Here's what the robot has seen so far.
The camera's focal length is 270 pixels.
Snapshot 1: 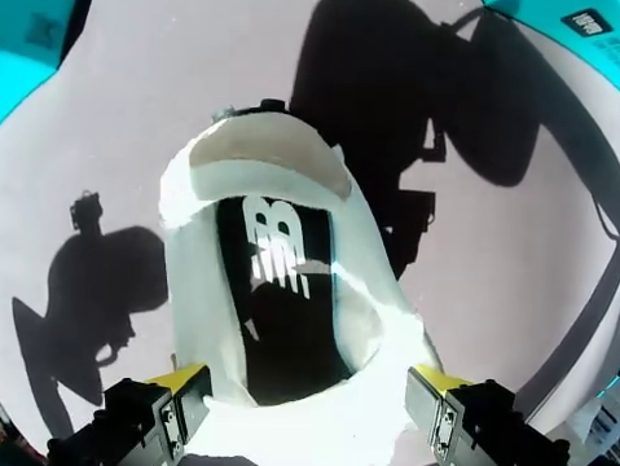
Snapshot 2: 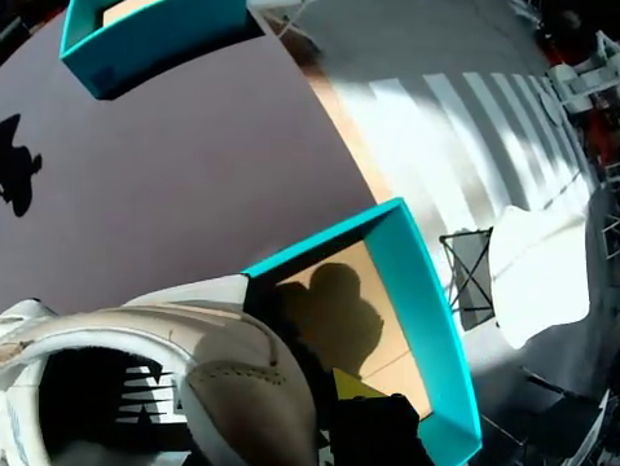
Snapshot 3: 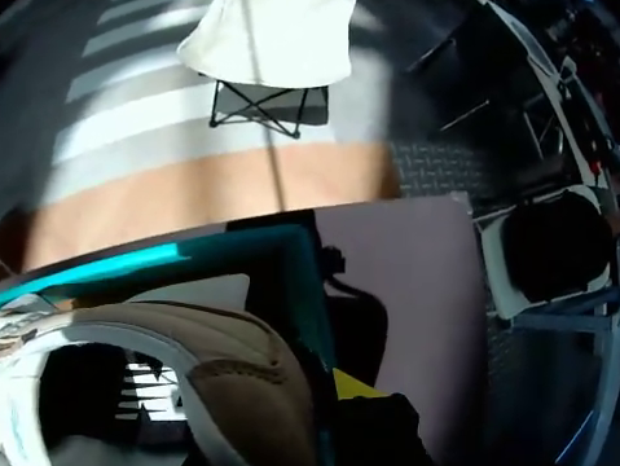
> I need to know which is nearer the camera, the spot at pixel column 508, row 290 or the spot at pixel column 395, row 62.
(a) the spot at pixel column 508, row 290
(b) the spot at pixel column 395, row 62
(a)
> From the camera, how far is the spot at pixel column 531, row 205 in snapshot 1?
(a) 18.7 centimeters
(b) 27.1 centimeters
(a)
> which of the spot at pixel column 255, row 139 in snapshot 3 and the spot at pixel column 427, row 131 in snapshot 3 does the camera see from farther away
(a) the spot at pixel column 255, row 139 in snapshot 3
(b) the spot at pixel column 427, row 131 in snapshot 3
(b)
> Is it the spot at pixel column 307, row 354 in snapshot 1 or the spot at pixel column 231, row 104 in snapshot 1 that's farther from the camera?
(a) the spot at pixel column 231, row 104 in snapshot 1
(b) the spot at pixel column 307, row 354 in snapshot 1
(b)
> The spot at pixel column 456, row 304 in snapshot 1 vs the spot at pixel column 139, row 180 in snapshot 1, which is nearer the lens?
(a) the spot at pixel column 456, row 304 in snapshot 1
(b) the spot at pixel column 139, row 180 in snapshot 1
(b)
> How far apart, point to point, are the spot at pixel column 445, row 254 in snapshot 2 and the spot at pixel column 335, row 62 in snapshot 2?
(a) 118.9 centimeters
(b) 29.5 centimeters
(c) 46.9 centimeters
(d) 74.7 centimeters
(a)
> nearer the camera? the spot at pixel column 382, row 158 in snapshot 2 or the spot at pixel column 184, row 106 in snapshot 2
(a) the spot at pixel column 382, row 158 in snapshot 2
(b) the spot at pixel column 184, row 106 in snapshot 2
(b)
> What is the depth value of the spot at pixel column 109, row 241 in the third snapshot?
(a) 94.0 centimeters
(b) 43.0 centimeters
(a)
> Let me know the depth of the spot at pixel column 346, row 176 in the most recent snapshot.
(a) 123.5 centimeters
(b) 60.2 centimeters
(a)
